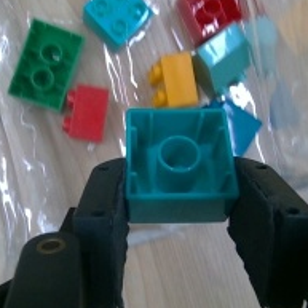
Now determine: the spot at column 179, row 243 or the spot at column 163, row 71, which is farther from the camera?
the spot at column 179, row 243

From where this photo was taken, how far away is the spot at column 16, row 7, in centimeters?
approx. 22.4cm

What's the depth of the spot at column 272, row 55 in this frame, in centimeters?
approx. 25.5cm

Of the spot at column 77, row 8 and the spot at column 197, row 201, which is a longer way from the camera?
the spot at column 77, row 8

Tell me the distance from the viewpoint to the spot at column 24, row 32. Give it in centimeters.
approx. 22.5cm

